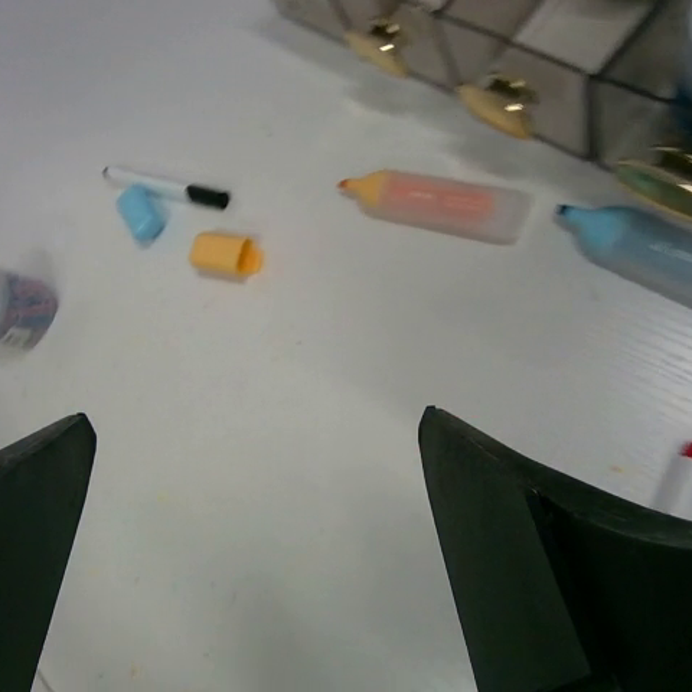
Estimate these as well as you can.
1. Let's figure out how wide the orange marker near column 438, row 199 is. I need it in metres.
0.027 m
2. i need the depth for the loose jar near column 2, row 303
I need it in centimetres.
40.2 cm
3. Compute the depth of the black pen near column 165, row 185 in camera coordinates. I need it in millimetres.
393 mm
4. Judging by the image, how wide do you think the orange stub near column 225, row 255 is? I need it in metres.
0.025 m
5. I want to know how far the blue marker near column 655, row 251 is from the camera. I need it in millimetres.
230 mm
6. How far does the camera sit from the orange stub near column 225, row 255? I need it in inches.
13.4 in
